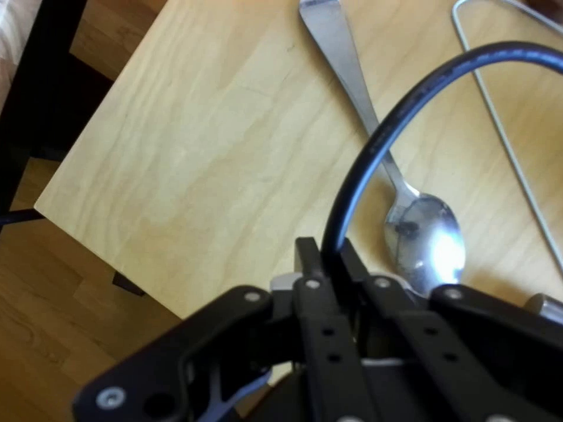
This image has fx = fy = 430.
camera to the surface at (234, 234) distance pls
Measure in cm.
approx. 26.2 centimeters
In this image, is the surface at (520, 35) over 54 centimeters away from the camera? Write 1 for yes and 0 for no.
0
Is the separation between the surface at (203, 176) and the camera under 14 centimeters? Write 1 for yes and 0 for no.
0
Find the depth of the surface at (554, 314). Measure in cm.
approx. 24.4 centimeters
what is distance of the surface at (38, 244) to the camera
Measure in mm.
approx. 1046 millimeters
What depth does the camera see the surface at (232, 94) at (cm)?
approx. 25.9 centimeters
